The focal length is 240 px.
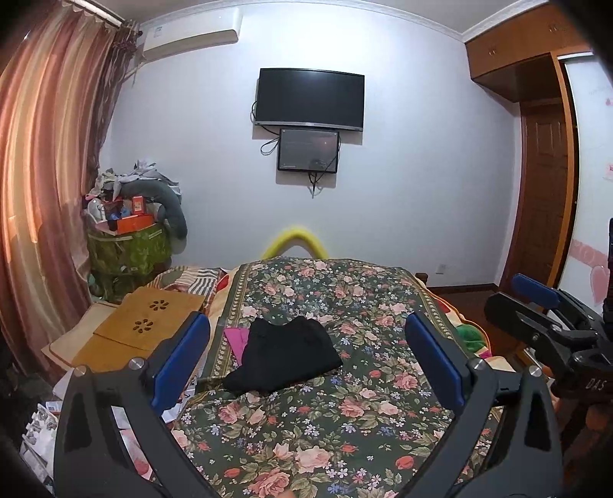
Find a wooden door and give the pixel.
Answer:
(544,192)

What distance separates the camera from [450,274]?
6.214ft

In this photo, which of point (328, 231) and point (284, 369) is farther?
point (328, 231)

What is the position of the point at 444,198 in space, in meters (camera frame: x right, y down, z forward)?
(1.118, -0.400, 1.663)

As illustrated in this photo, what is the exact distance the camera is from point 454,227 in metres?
1.750

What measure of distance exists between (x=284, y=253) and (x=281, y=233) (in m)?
0.153

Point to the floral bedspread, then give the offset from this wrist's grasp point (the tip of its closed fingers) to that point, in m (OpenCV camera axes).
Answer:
(345, 414), offset (0.067, 0.262, 0.207)

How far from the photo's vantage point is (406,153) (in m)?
1.543

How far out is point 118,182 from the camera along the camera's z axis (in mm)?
1239

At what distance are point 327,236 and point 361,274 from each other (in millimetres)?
817

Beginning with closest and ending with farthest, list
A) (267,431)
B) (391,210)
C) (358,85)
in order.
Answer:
(267,431) < (358,85) < (391,210)

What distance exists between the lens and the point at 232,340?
23.05 inches

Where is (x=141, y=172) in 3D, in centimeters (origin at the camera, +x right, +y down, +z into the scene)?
(-119.3, -53.9, 132.2)

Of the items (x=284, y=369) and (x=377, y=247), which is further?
(x=377, y=247)

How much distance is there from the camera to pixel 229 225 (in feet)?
5.399

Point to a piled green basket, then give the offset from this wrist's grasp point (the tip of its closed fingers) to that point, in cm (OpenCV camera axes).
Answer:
(128, 245), offset (-113.0, -4.4, 104.7)

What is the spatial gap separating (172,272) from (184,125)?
109.9 cm

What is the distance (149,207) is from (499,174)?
294.9 centimetres

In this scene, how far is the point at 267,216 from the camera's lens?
64.59 inches

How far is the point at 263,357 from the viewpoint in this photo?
0.496m

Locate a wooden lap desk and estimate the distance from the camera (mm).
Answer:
(142, 322), 620 mm
